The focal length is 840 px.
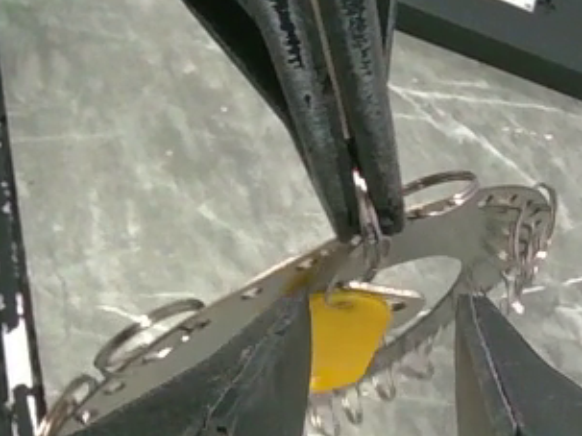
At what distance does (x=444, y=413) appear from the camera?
43.4 centimetres

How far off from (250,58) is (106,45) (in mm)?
365

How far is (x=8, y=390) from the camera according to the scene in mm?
412

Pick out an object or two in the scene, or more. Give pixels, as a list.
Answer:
- small silver keys (523, 239)
- keyring (456, 219)

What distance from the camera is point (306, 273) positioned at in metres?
0.158

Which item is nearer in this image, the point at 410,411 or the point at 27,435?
the point at 27,435

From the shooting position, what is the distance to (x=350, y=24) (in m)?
0.134

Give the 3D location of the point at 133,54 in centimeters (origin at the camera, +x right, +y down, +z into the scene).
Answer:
(-9.1, -9.7, 51.4)

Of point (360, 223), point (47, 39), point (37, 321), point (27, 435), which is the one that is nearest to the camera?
point (360, 223)

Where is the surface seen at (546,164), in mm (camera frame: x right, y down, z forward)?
(166, -35, 522)

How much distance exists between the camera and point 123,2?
1.743 feet

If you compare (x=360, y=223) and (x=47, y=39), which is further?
(x=47, y=39)

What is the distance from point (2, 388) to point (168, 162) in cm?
14.6

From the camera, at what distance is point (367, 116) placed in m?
0.138

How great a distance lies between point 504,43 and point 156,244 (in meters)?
0.258

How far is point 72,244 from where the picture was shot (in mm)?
452

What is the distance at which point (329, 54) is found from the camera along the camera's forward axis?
0.139 m

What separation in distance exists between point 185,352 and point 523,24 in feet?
1.453
